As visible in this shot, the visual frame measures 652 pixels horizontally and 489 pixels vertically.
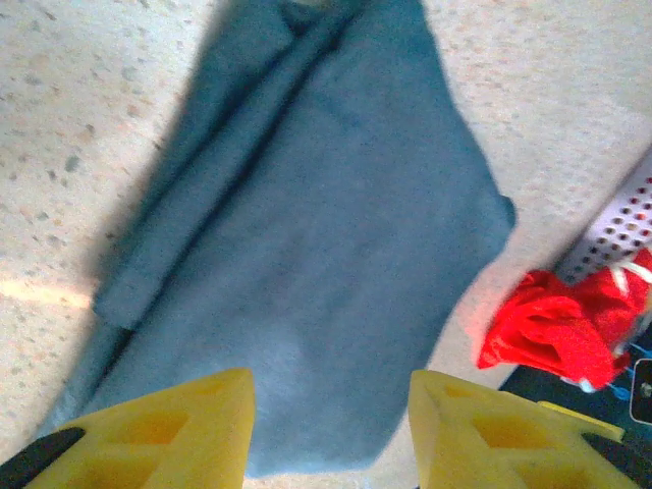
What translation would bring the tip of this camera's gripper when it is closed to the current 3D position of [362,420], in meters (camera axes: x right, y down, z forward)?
(0.022, 0.079, 0.160)

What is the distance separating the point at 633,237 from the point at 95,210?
0.54 metres

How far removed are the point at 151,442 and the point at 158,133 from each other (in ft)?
0.33

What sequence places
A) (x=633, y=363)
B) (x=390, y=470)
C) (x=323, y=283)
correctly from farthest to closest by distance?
(x=633, y=363), (x=390, y=470), (x=323, y=283)

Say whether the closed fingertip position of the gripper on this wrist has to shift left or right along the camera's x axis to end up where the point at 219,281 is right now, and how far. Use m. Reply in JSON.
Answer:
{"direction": "left", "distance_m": 0.042}

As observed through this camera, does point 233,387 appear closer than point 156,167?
Yes

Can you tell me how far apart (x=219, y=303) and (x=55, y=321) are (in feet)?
0.20

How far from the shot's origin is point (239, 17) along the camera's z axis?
0.13 m

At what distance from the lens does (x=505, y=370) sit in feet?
2.05

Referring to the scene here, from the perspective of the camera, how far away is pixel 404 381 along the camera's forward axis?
0.27 metres

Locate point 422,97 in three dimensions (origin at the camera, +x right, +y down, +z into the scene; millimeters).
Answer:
(38, -58, 157)

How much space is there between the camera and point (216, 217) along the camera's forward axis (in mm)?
145

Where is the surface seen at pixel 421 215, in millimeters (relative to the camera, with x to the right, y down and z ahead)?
(48, -14, 199)

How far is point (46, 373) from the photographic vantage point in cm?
15.6

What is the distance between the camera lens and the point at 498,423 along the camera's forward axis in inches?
2.75

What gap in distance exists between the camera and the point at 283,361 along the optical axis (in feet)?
0.63

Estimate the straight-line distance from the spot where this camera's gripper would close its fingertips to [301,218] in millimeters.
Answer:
79

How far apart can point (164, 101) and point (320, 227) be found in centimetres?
7.4

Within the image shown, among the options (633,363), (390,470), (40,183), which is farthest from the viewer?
(633,363)

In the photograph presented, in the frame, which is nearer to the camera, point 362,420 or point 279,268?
point 279,268

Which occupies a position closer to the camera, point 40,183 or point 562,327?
point 40,183

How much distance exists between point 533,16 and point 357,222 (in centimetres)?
16.3

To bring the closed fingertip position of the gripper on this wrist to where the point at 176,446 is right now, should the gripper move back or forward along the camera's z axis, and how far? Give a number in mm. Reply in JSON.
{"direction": "back", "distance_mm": 34}

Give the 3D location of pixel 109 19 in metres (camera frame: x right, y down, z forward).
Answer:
(-0.061, -0.063, 0.111)

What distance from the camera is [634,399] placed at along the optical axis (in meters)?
0.60

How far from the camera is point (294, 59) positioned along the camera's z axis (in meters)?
0.13

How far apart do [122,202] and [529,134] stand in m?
0.27
